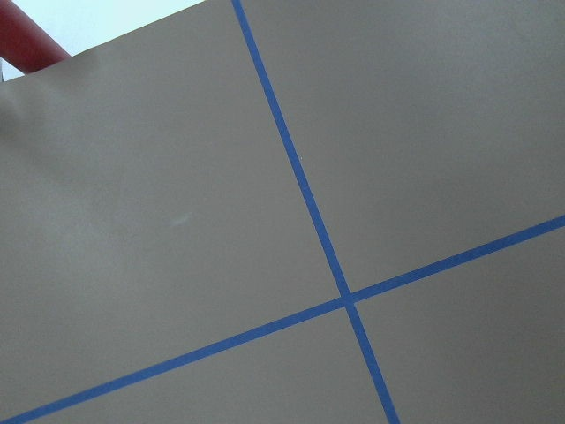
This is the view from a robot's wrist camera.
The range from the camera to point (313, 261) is 43.3 centimeters.
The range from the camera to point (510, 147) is 43.0 centimeters.
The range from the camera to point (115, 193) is 48.1 centimeters.
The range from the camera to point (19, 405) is 44.3 centimeters.
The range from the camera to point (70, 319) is 45.6 centimeters.
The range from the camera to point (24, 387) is 44.7 centimeters.
